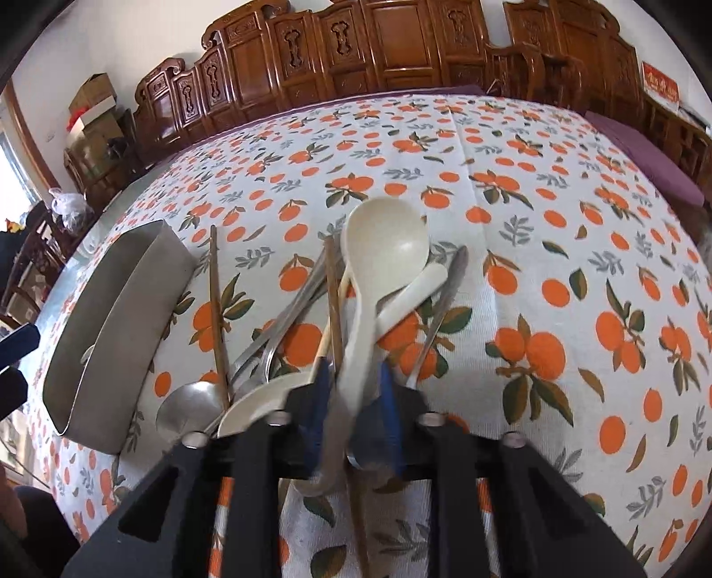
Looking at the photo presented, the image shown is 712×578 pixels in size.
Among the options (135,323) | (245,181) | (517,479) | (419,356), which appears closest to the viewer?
(517,479)

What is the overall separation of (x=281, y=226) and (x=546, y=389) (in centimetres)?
23.0

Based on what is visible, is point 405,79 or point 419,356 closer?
point 419,356

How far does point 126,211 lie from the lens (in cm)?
47.0

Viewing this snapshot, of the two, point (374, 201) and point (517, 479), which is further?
point (374, 201)

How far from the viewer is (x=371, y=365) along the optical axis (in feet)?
0.449

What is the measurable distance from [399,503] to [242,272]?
0.192 m

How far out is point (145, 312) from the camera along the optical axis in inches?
6.70

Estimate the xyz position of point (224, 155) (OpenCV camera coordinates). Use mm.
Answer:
(-249, -278, 432)

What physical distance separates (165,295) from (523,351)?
0.852 ft

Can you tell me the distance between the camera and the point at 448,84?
0.792 metres

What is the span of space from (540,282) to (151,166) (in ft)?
6.669

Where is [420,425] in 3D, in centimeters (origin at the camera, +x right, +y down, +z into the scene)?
(2.0, 3.9, 7.7)

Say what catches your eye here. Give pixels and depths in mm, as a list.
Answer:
- smaller cream spoon (267,395): 130 mm
- metal tray (147,275): 171 mm
- large cream spoon (382,249): 171 mm
- metal knife (440,302): 152 mm
- metal spoon (187,409): 143 mm

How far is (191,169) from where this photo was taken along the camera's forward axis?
456 millimetres

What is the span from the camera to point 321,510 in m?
0.100

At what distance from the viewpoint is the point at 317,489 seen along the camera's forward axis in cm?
10.4

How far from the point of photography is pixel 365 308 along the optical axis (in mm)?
149
